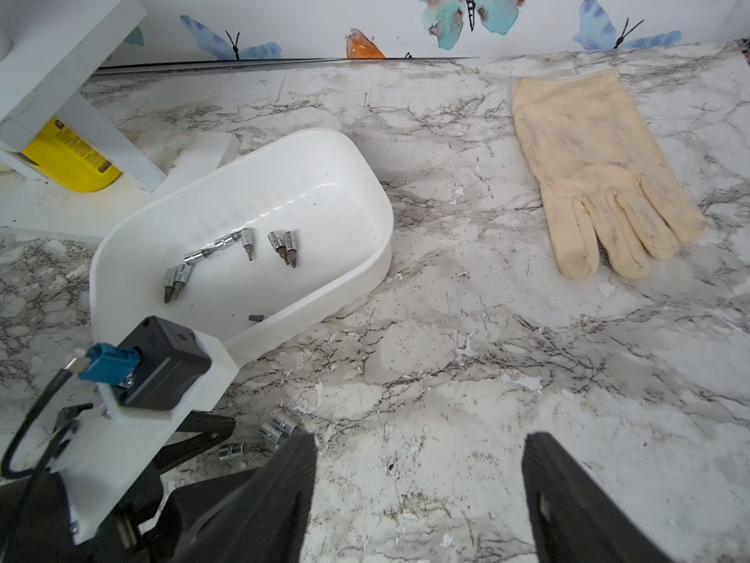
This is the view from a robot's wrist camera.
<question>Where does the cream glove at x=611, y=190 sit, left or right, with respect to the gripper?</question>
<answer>Right.</answer>
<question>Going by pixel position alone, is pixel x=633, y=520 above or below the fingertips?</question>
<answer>Below.</answer>
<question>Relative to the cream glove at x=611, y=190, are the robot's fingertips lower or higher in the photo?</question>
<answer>Lower.</answer>
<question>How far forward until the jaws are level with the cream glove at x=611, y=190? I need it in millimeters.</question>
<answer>258 mm.</answer>
